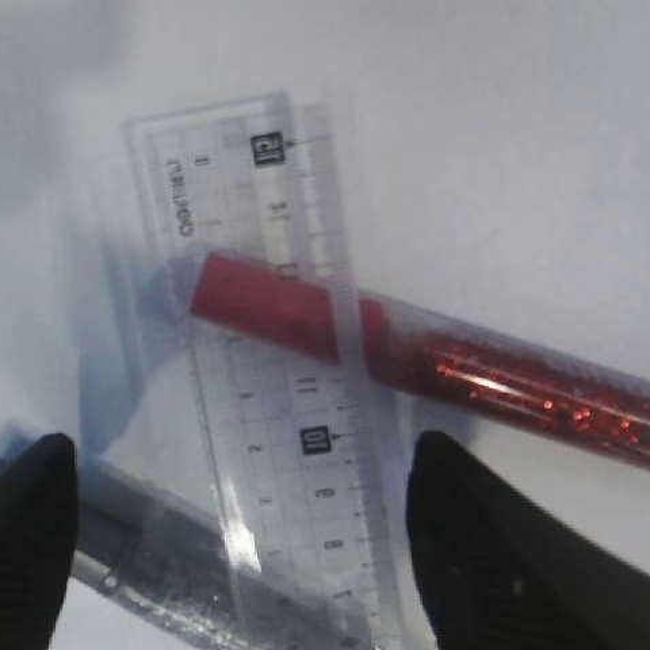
(1) If the image is cropped to the columns between its left edge and the red glitter glue tube at column 446, row 367's center, is the silver glue tube at column 163, row 576's center inside the crop?
Solution: Yes.
(2) Should a planner that only sees the right half of the picture be able to grasp the silver glue tube at column 163, row 576?
Solution: No.
